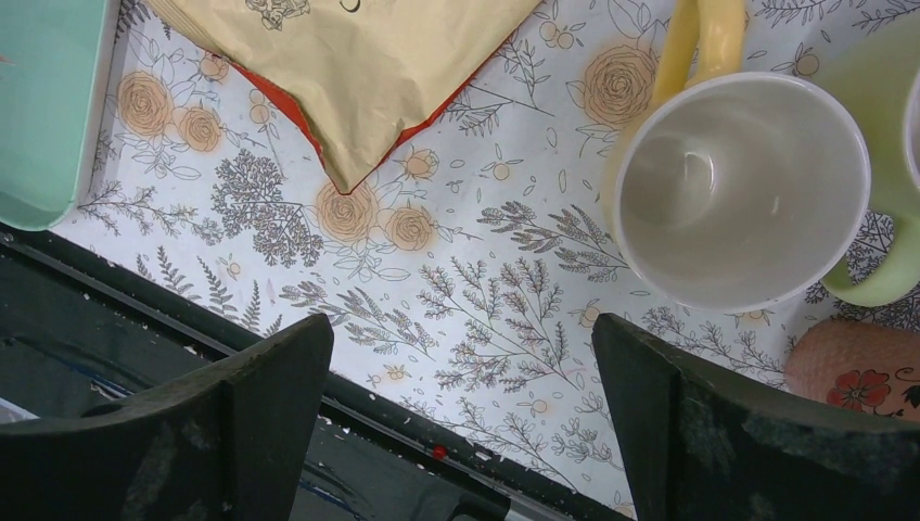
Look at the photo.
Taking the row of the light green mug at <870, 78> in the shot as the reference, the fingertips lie below it.
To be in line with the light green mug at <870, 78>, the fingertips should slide 14.3 centimetres to the right.
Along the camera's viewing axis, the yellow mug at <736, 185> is 23.0 centimetres out.
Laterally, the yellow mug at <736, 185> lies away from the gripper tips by 13.5 centimetres to the right.
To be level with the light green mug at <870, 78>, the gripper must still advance 7.3 centimetres.
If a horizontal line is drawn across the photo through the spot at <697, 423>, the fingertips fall above it.
